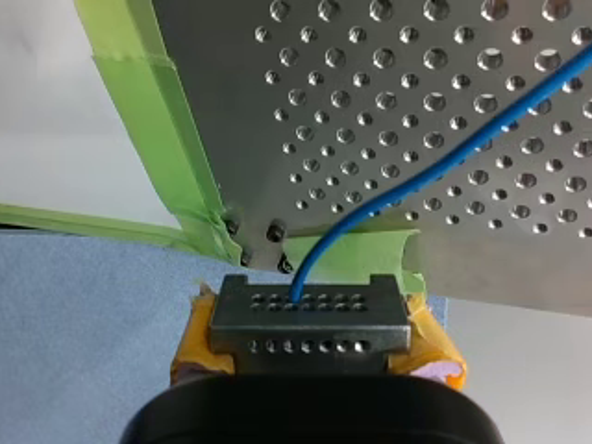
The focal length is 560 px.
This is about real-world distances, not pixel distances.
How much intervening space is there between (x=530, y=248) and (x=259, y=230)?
5.98 inches

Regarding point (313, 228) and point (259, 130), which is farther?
point (313, 228)

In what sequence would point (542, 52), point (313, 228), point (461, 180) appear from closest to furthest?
point (542, 52)
point (461, 180)
point (313, 228)

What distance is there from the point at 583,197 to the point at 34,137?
0.305 metres

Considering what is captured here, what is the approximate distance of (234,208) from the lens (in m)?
0.331

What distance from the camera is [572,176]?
0.243m

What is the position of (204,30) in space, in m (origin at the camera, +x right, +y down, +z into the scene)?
(-0.040, -0.083, 0.244)

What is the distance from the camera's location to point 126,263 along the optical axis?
1.407 feet

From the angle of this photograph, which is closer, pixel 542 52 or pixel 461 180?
pixel 542 52

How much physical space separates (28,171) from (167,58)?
0.545 ft

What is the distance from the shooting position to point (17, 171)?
1.234ft

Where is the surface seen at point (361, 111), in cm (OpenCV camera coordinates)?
(2.9, -4.9, 25.1)

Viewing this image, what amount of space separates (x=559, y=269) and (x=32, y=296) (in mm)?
402

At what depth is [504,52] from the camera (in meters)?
0.211

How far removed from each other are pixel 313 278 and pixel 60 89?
18.0 cm

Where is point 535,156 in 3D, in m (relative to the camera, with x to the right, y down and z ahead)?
(0.103, -0.028, 0.241)

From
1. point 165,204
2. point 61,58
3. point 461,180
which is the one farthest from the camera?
point 165,204

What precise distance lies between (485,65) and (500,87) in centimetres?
1.1

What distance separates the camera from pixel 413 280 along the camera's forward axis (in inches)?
12.91

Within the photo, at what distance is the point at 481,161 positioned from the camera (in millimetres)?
252

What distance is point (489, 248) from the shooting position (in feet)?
0.958

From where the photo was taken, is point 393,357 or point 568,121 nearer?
point 393,357

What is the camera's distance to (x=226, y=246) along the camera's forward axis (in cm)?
35.6
